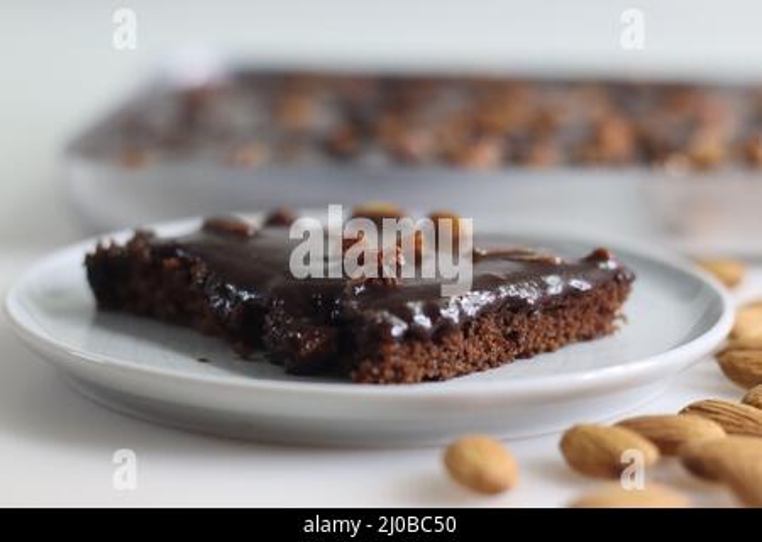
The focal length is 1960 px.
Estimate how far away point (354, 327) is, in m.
0.429
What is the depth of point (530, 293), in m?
0.454
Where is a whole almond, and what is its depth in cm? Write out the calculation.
Pixel: (630, 498)
Edge pixels: (571, 503), (686, 498)
Size in pixels = √((686 − 571)² + (503 − 498)²) = 115 px
True size ≈ 2.3 cm
Depth = focal length × true size / size in pixels = 1960 × 2.3 / 115 = 39.2 cm
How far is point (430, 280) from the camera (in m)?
0.442
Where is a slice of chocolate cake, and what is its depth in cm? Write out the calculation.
Pixel: (359, 310)
Edge pixels: (90, 285), (613, 320)
Size in pixels = √((613 − 90)² + (320 − 285)²) = 524 px
True size ≈ 12.1 cm
Depth = focal length × true size / size in pixels = 1960 × 12.1 / 524 = 45.3 cm
